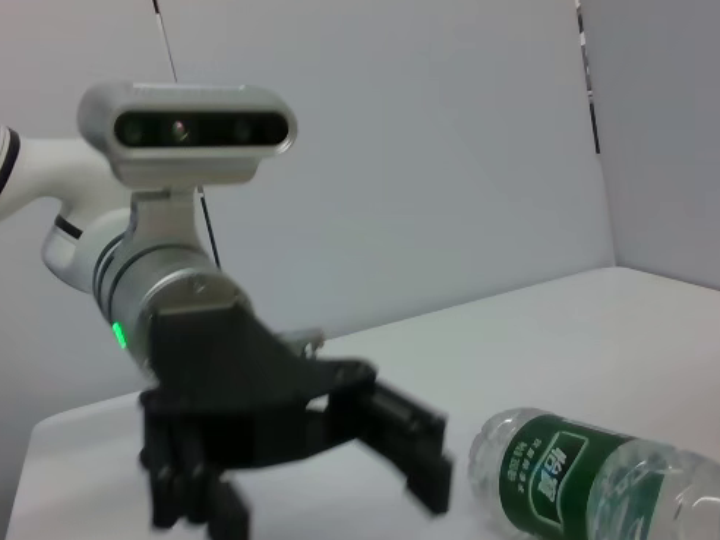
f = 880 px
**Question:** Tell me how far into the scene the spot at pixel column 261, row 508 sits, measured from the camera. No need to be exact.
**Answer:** 0.54 m

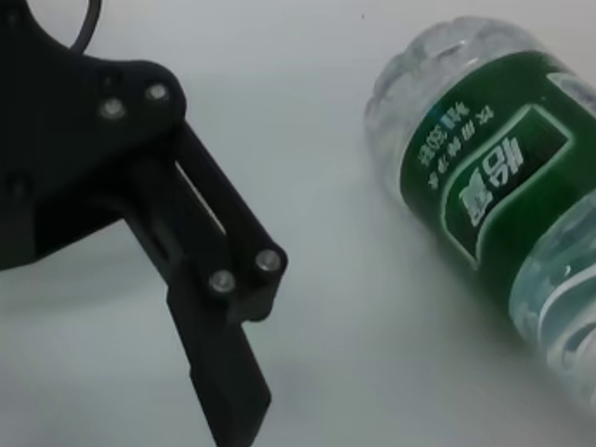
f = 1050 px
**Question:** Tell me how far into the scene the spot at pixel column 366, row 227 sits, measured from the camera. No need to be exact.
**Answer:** 0.34 m

